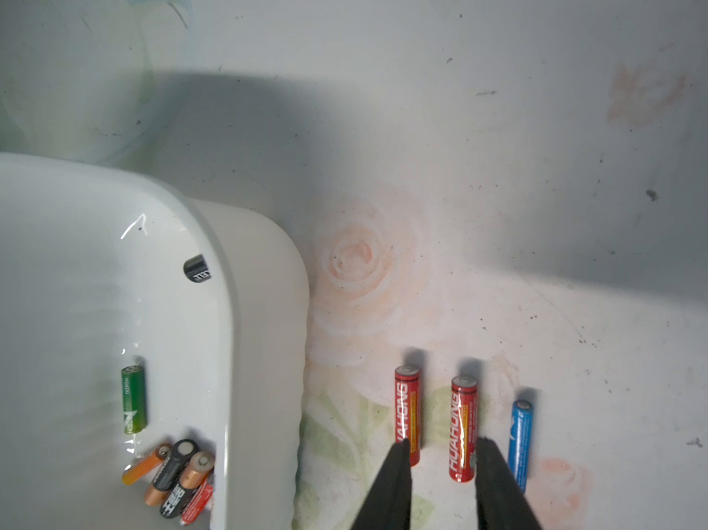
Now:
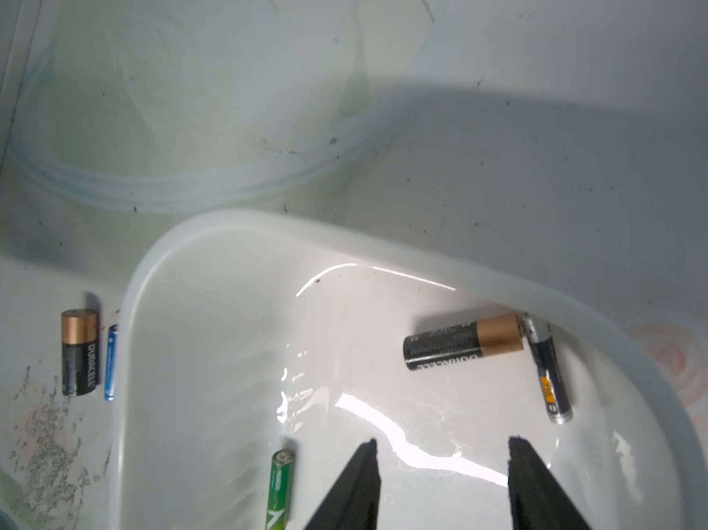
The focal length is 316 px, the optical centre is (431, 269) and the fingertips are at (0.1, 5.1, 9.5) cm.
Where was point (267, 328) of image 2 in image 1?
[104, 267]
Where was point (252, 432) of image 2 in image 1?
[104, 352]
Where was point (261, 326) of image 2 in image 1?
[96, 264]
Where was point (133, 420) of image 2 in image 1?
out of view
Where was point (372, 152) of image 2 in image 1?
[164, 128]
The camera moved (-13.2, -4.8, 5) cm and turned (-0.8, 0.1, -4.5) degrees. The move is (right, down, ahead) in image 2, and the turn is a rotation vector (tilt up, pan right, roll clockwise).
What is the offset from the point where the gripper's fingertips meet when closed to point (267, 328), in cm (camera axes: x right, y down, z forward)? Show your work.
In image 1: (104, 267)
Lens distortion: small
With the camera's turn undone = (104, 267) rotated by (0.8, -0.1, 4.5) degrees = (104, 237)
Shift in x = 104 - 267 = -163 px
Pixels from centre = 104 - 431 = -327 px
Depth = (focal length · move right - pixels from centre · move ahead) / shift = (316 · (-13.2) - (-327) · 5) / (-163) = (-4171.2 - (-1635)) / (-163) = -2536.2 / (-163) = 15.6 cm
Right of the camera ≈ -8.2 cm
Down from the camera ≈ 2.7 cm
Offset = (right, down, depth) - fingertips = (-8.2, 2.7, 15.6) - (0.1, 5.1, 9.5) = (-8.3, -2.4, 6.1) cm
Between the fingers? no
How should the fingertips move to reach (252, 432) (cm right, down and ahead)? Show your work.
In image 1: (104, 352)
Lens distortion: small
With the camera's turn undone = (104, 352) rotated by (0.8, -0.1, 4.5) degrees = (99, 322)
Shift in x = 99 - 252 = -153 px
Pixels from centre = 99 - 431 = -332 px
Depth = (focal length · move right - pixels from centre · move ahead) / shift = (316 · (-13.2) - (-332) · 5) / (-153) = (-4171.2 - (-1660)) / (-153) = -2511.2 / (-153) = 16.4 cm
Right of the camera ≈ -9.3 cm
Down from the camera ≈ 7.9 cm
Offset = (right, down, depth) - fingertips = (-9.3, 7.9, 16.4) - (0.1, 5.1, 9.5) = (-9.4, 2.8, 6.9) cm
Between the fingers? no
